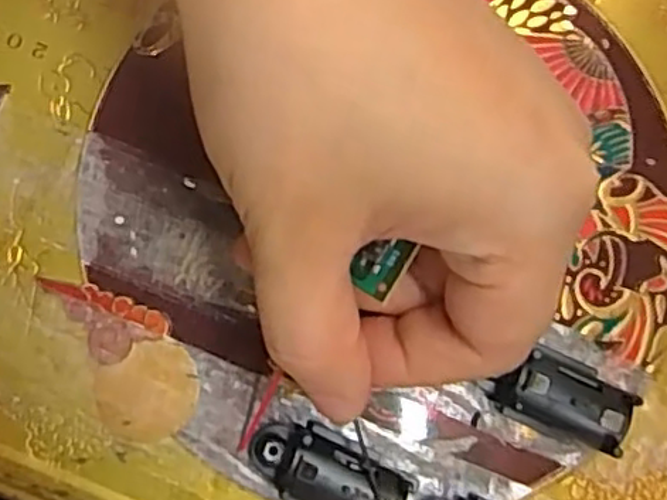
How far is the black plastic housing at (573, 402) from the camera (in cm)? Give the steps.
Edge pixels: (492, 381), (626, 437)
Actual span ≈ 3.3 cm
Span in the image = √((626 - 492)² + (437 - 381)²) = 145 px
Focal length ≈ 810 px
Depth = focal length · actual span / span in the image = 810 · 3.3 / 145 = 18.4 cm
